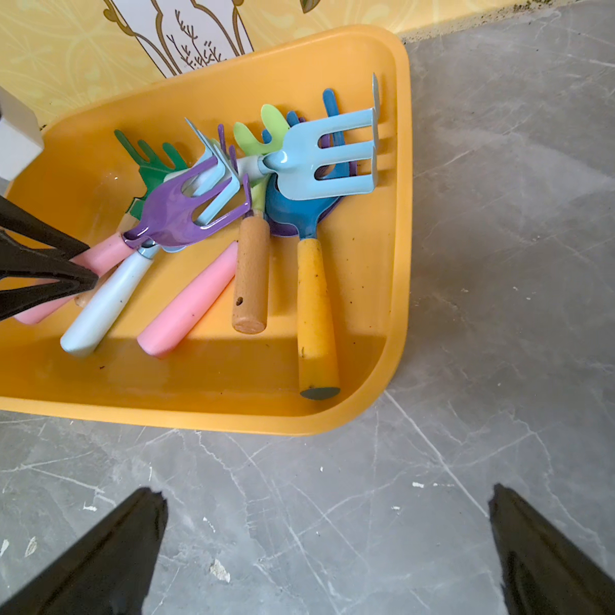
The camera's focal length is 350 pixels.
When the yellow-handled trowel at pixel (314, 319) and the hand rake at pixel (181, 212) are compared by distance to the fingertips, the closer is the yellow-handled trowel.
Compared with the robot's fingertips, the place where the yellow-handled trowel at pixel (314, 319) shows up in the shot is higher.
